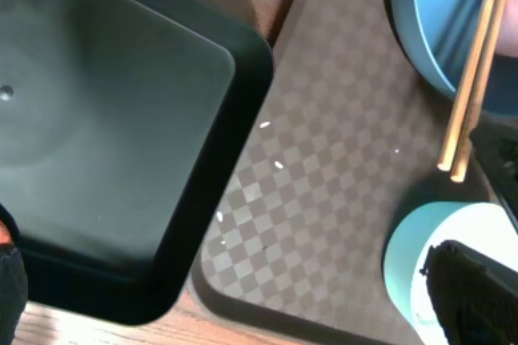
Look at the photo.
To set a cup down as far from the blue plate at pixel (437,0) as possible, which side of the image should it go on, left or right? left
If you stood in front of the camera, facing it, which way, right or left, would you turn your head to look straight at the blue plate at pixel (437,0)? left
